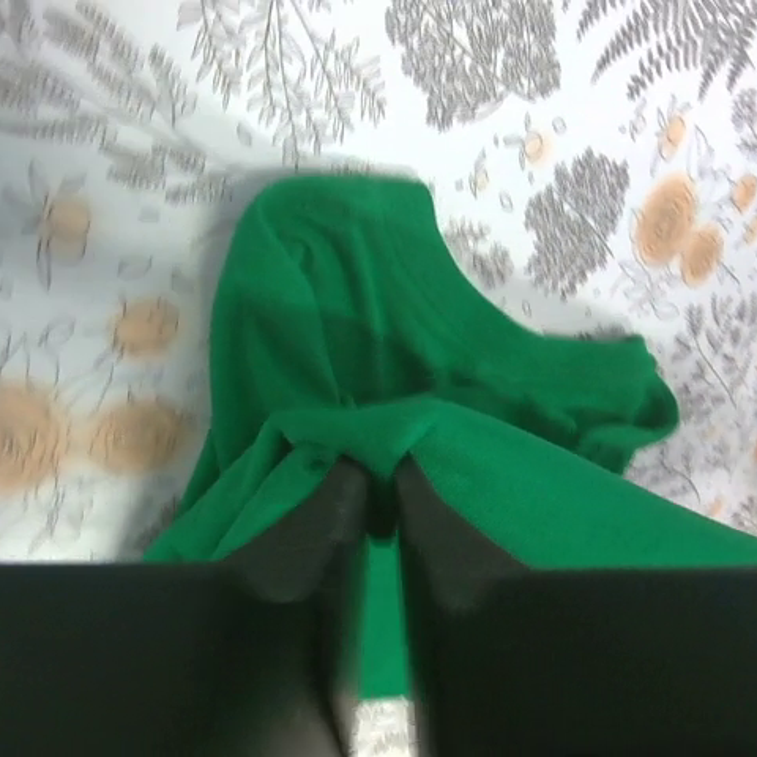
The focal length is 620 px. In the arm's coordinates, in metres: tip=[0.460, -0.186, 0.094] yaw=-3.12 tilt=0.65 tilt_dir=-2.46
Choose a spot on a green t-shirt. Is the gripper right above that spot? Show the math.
Green t-shirt: pixel (355, 346)
Spot straight below the gripper: (346, 428)
Gap right in the picture ≈ 0.033 m
Gap up in the picture ≈ -0.007 m (measured in the arm's xy plane; from this camera angle, the point appears above the landing spot)
Picture right, in the arm's axes = (cos(yaw), sin(yaw)) = (cos(-3.12), sin(-3.12)) = (-1.000, -0.022)
Picture up, in the arm's axes = (-sin(yaw), cos(yaw)) = (0.022, -1.000)
Move = gap right × picture right + gap up × picture up = 0.033 × (-1.000, -0.022) + (-0.007) × (0.022, -1.000) = (-0.033, 0.006) m
Target = tip + move = (0.460, -0.186) + (-0.033, 0.006) = (0.427, -0.180) m
Distance to move = √((-0.033)² + 0.006²) = 0.034 m
Lined up (within 0.02 m)? 0.034 ≥ 0.02, so no
